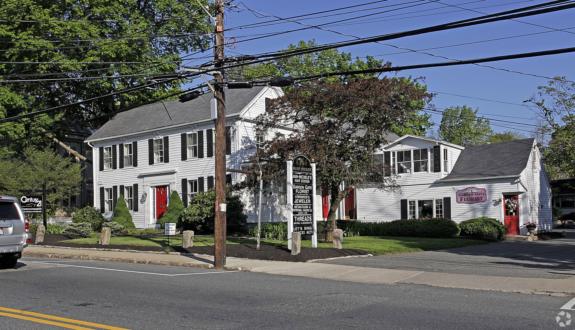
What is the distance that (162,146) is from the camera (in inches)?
1312

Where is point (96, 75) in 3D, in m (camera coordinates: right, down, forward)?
(-14.23, -6.65, 37.38)

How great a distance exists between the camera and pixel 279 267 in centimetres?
1514

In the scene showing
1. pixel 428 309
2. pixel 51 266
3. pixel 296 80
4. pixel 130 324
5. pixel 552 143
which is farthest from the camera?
pixel 552 143

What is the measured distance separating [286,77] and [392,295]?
8196mm

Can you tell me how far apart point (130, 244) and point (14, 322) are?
48.0 feet

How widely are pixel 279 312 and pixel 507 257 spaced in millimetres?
12424

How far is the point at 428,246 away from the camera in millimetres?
21766

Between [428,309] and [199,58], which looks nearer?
[428,309]

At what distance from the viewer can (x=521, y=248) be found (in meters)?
21.8

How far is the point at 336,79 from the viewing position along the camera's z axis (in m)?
27.6

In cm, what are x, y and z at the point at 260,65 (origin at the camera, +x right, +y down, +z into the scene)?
(-253, -920, 4631)

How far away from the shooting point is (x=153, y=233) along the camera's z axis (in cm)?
3009

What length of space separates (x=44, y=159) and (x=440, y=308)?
100.0 ft

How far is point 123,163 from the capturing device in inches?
1398

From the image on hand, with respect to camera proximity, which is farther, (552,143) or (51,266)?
(552,143)

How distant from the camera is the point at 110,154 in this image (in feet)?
121

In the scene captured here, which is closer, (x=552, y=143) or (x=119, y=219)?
(x=119, y=219)

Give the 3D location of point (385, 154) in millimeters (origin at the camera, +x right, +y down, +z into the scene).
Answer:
(6514, -688, 33219)

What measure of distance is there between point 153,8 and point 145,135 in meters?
13.2

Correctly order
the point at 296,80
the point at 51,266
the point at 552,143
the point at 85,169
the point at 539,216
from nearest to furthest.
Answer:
the point at 51,266 → the point at 296,80 → the point at 539,216 → the point at 552,143 → the point at 85,169

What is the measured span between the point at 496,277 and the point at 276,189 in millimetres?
18247

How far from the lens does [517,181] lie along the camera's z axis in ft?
91.2
